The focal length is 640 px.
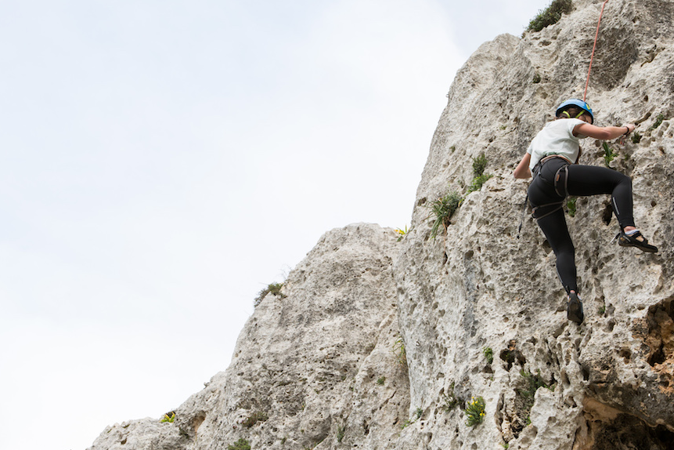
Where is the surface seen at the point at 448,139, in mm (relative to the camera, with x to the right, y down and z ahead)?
(2617, -1979, 14829)

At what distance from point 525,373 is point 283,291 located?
1199 centimetres

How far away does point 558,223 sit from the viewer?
8613 millimetres

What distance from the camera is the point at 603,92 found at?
33.6ft

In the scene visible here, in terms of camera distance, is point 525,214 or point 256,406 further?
point 256,406

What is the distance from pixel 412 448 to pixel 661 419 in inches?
175

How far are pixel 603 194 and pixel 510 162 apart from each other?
10.9 feet

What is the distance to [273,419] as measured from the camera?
15.8 meters

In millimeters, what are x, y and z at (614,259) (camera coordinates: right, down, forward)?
(3613, 442, 8095)

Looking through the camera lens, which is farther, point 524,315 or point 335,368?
point 335,368

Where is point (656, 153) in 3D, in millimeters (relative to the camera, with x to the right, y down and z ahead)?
(4227, -950, 8238)

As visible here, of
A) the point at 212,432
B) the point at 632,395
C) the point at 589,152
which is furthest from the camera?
the point at 212,432

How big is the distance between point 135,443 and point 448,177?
14.2m

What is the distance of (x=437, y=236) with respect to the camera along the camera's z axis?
12102 millimetres

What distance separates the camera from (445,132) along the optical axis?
50.2 ft

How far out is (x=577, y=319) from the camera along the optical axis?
792 cm

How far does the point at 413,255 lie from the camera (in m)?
12.8

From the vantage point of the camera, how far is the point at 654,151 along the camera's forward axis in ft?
27.1

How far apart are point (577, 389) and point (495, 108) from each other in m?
6.81

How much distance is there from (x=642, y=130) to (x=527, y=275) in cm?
264

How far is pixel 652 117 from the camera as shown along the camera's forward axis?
864cm

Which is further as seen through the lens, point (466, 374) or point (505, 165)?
point (505, 165)

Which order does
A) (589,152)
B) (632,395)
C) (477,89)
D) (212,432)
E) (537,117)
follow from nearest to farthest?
(632,395), (589,152), (537,117), (477,89), (212,432)
